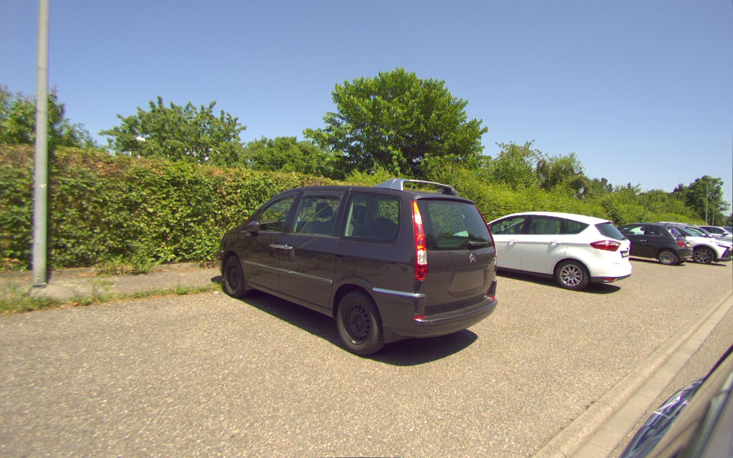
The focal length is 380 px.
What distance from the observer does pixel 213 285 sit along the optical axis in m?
6.27

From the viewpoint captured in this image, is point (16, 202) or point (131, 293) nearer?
point (131, 293)

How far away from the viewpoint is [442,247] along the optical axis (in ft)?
12.0

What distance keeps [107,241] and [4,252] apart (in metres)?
1.35

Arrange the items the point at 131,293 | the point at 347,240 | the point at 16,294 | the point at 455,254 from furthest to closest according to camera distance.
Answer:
1. the point at 131,293
2. the point at 16,294
3. the point at 347,240
4. the point at 455,254

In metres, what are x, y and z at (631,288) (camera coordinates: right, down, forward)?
(5.95, 1.36, 8.36)

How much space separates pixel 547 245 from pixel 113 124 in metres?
17.5

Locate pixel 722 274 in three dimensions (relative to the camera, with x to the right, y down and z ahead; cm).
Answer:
(1135, 150, 1192)

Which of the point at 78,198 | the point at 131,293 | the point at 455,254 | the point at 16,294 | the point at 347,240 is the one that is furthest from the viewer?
the point at 78,198

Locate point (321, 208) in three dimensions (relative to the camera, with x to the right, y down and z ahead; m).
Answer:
(-0.53, -0.21, 4.99)

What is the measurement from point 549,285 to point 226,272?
262 inches

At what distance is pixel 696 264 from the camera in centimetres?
1451

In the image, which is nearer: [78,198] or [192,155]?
[78,198]

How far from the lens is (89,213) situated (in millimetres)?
6544

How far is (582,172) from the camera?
2757 cm

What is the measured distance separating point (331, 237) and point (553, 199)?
17.6 m

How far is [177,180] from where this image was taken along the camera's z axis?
7.38 m

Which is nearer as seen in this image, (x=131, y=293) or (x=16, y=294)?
(x=16, y=294)

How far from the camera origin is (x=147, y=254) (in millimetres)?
7129

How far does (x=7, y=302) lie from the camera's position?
4.60 metres

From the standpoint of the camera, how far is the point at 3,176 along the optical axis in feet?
18.8

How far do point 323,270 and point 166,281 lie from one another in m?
3.48

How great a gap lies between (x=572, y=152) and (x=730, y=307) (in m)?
22.6
